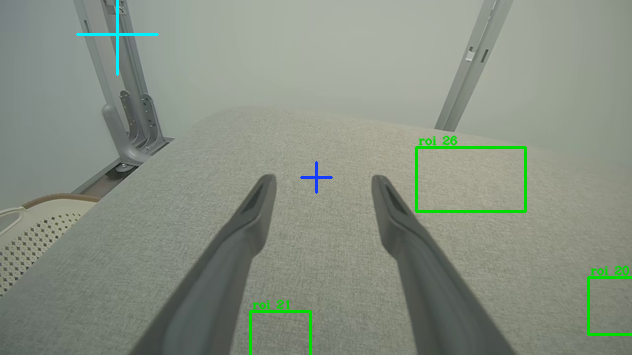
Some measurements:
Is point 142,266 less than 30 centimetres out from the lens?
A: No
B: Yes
B
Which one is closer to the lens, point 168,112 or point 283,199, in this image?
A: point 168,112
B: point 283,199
B
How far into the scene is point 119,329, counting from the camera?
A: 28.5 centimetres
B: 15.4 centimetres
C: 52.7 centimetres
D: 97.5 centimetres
B
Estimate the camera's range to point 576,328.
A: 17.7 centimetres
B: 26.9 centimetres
A
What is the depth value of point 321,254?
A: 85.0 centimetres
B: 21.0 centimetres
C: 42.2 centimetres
B
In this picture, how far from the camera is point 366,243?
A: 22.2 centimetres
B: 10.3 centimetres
A
